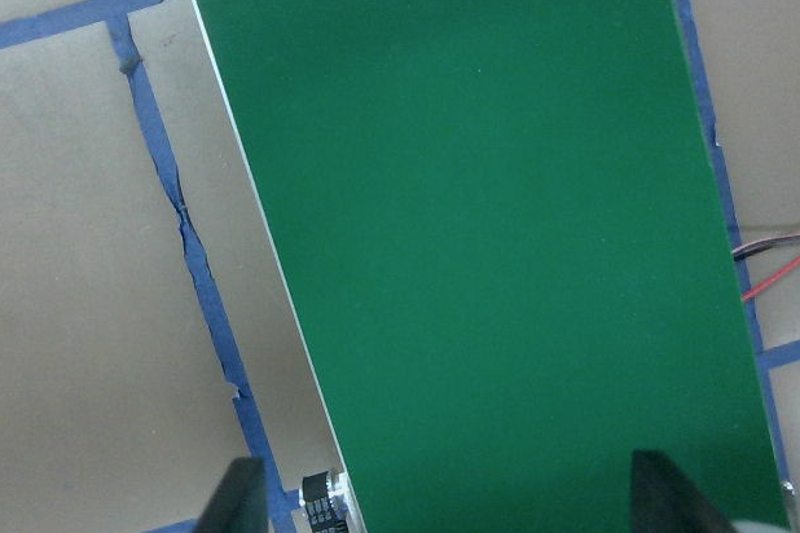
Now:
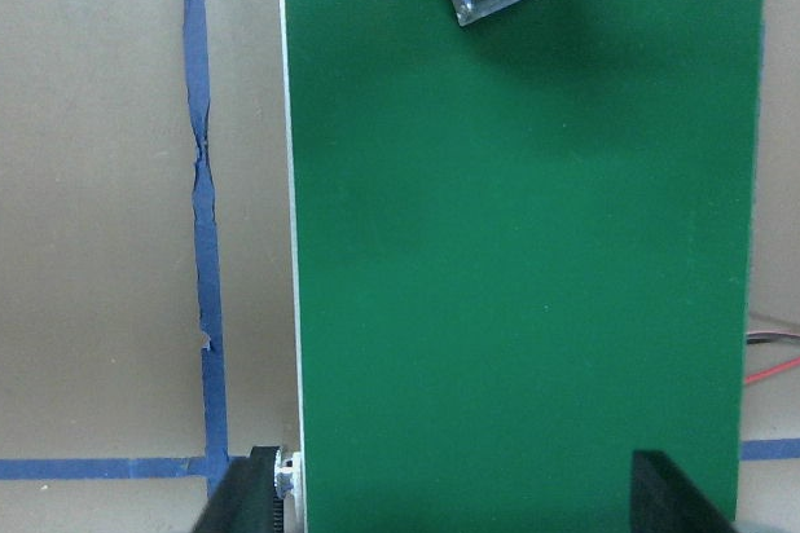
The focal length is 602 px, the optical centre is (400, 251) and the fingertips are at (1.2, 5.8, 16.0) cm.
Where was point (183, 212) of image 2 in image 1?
[181, 277]
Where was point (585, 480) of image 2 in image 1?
[610, 429]
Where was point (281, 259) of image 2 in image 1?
[282, 295]
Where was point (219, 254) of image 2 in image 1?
[224, 306]
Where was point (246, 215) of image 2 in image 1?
[239, 263]
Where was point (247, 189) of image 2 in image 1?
[234, 239]
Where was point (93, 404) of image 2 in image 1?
[147, 477]
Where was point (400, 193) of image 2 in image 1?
[366, 203]
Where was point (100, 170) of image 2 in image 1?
[94, 258]
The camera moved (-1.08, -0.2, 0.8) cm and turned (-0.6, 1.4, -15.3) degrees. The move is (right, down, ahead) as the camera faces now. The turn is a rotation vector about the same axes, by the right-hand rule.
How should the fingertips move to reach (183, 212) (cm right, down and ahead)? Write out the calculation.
In image 1: (181, 277)
Lens distortion: small
Without the rotation = (181, 277) rotated by (0.6, -1.4, 15.3) degrees = (166, 210)
Shift in x = 166 − 183 = -17 px
Pixels from centre = 166 − 400 = -234 px
Depth = (focal length × move right − pixels from centre × move ahead) / shift = (602 × (-1.08) − (-234) × 0.8) / (-17) = (-650.16 − (-187.2)) / (-17) = -462.96 / (-17) = 27.2 cm
Right of the camera = (x − centre x) × depth / focal length = (183 − 400) × 27.2 / 602 = -9.8 cm
Down from the camera = (y − centre y) × depth / focal length = (212 − 251) × 27.2 / 602 = -1.8 cm
Offset = (right, down, depth) − fingertips = (-9.8, -1.8, 27.2) − (1.2, 5.8, 16.0) = (-11.0, -7.6, 11.2) cm
Between the fingers? no
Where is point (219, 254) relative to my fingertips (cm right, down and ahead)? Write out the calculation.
In image 1: (224, 306)
Lens distortion: small
Without the rotation = (224, 306) rotated by (0.6, -1.4, 15.3) degrees = (201, 249)
Shift in x = 201 − 219 = -18 px
Pixels from centre = 201 − 400 = -199 px
Depth = (focal length × move right − pixels from centre × move ahead) / shift = (602 × (-1.08) − (-199) × 0.8) / (-18) = (-650.16 − (-159.2)) / (-18) = -490.96 / (-18) = 27.3 cm
Right of the camera = (x − centre x) × depth / focal length = (219 − 400) × 27.3 / 602 = -8.2 cm
Down from the camera = (y − centre y) × depth / focal length = (254 − 251) × 27.3 / 602 = 0.1 cm
Offset = (right, down, depth) − fingertips = (-8.2, 0.1, 27.3) − (1.2, 5.8, 16.0) = (-9.4, -5.7, 11.3) cm
Between the fingers? no
